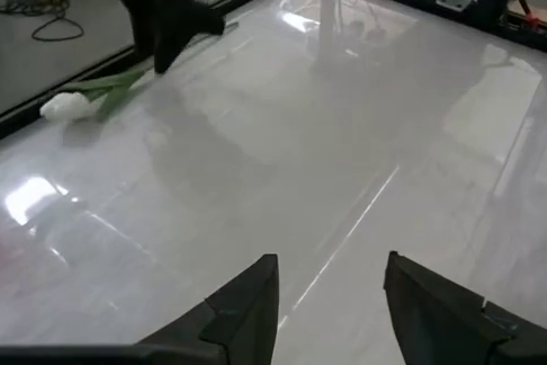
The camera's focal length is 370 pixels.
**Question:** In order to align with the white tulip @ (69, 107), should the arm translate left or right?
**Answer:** left

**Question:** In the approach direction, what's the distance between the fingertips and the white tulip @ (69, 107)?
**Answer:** about 33.9 cm

